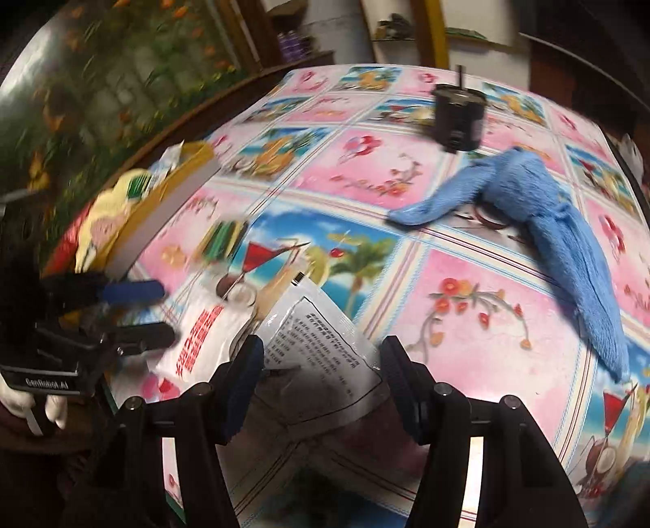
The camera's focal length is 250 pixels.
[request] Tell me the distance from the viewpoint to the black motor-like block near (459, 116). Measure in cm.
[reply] Roughly 18 centimetres.
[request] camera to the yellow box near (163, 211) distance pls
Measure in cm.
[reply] Roughly 26 centimetres.
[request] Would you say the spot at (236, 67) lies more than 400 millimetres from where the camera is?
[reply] Yes.
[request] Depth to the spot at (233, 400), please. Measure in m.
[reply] Roughly 0.08 metres.
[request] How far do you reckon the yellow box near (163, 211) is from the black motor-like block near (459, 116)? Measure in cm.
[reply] Roughly 35 centimetres.
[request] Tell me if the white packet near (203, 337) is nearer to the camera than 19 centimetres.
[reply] Yes.
